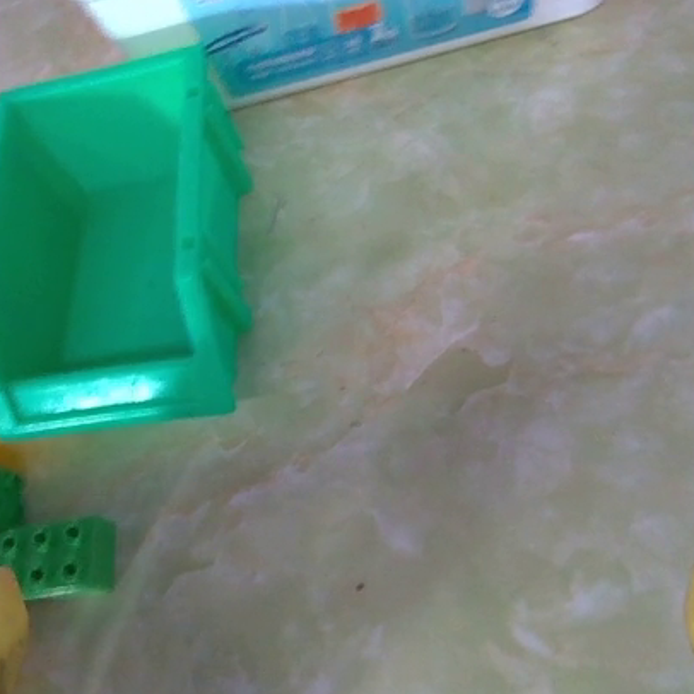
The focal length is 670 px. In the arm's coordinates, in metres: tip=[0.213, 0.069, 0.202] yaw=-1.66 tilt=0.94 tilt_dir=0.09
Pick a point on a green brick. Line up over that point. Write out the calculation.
Green brick: at (65, 558)
Spot straight below the gripper: (472, 648)
Error right in the picture ≈ -0.172 m
Error up in the picture ≈ 0.040 m
Picture right, in the arm's axes = (cos(yaw), sin(yaw)) = (cos(-1.66), sin(-1.66)) = (-0.089, -0.996)
Picture up, in the arm's axes = (-sin(yaw), cos(yaw)) = (0.996, -0.089)
Move = error right · picture right + error up · picture up = -0.172 · (-0.089, -0.996) + 0.040 · (0.996, -0.089) = (0.055, 0.168) m
Target = tip + move = (0.213, 0.069) + (0.055, 0.168) = (0.268, 0.237) m
Length of the move = √(0.055² + 0.168²) = 0.177 m
Lined up already (within 0.02 m)? 0.177 ≥ 0.02, so no
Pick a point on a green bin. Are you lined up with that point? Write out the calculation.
Green bin: at (94, 313)
Spot straight below the gripper: (472, 648)
Error right in the picture ≈ -0.189 m
Error up in the picture ≈ 0.174 m
Picture right, in the arm's axes = (cos(yaw), sin(yaw)) = (cos(-1.66), sin(-1.66)) = (-0.089, -0.996)
Picture up, in the arm's axes = (-sin(yaw), cos(yaw)) = (0.996, -0.089)
Move = error right · picture right + error up · picture up = -0.189 · (-0.089, -0.996) + 0.174 · (0.996, -0.089) = (0.190, 0.173) m
Target = tip + move = (0.213, 0.069) + (0.190, 0.173) = (0.403, 0.242) m
Length of the move = √(0.190² + 0.173²) = 0.257 m
Lined up (within 0.02 m)? 0.257 ≥ 0.02, so no
